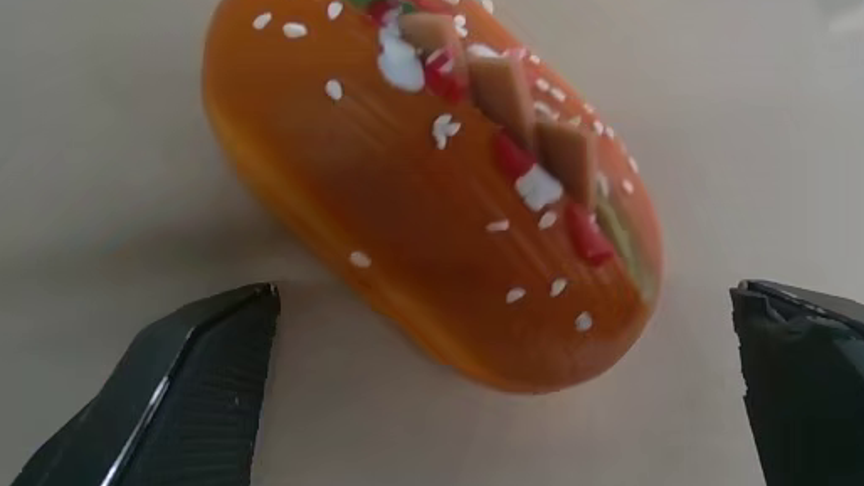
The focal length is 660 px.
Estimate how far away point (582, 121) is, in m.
0.094
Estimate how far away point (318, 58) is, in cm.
8.8
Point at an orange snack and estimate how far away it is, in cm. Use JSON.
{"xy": [348, 111], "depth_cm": 8.6}
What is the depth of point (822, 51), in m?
0.194
